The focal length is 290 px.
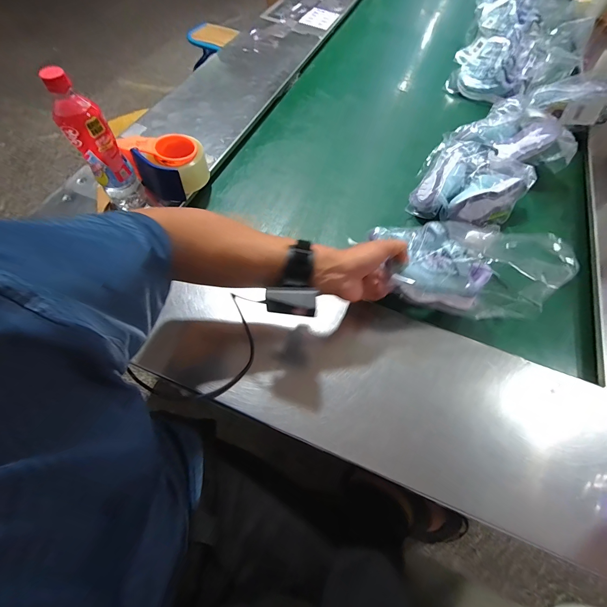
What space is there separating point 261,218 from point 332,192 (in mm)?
175

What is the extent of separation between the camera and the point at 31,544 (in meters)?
0.144

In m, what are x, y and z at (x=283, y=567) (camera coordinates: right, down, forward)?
(-0.030, 0.396, 0.438)

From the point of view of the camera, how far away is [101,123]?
17.40 inches

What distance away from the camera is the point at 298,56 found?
86.3 centimetres

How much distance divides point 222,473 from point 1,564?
34.1 centimetres

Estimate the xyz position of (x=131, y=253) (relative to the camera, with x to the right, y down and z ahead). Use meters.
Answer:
(-0.154, -0.045, 0.262)

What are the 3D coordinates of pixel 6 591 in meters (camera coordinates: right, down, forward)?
(-0.133, 0.128, 0.130)

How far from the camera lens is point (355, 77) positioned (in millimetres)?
878

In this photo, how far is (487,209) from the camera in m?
0.599

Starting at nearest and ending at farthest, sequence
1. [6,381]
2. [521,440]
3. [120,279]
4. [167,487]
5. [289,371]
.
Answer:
[6,381], [120,279], [167,487], [521,440], [289,371]

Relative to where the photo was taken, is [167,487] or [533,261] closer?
[167,487]

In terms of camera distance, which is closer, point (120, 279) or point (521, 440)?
point (120, 279)

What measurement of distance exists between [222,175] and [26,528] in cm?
64.4

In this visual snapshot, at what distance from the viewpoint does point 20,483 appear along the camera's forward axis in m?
0.141

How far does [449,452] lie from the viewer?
41.0 centimetres

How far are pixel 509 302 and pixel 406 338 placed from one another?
155 millimetres

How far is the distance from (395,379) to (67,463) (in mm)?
388

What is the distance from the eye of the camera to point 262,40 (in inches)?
35.38

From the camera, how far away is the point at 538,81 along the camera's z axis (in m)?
0.785

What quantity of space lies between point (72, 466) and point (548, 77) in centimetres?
123.2

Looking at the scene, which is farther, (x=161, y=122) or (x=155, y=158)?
(x=161, y=122)

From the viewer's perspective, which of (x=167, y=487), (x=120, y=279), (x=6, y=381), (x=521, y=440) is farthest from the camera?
(x=521, y=440)
